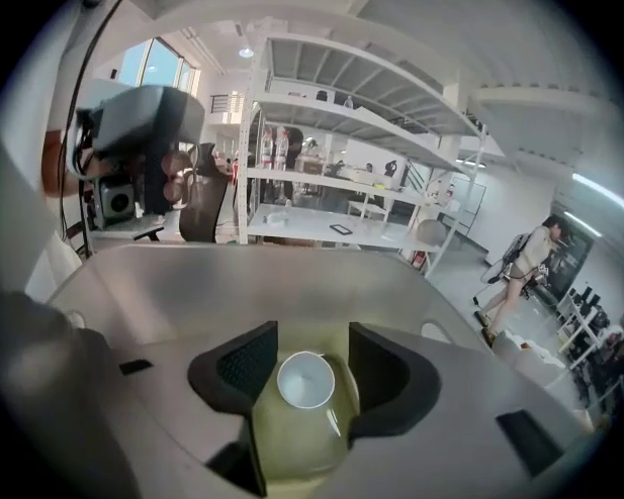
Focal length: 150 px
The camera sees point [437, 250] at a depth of 1.44 metres.
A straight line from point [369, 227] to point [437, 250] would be 0.85 metres long.
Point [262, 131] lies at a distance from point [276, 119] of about 0.19 metres.
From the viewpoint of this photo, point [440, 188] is 1.22 metres away.
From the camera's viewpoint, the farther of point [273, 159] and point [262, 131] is point [262, 131].
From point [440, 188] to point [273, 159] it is 1.59 metres.
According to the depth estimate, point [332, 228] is 1.26 metres from the camera.
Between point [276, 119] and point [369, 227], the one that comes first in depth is point [276, 119].
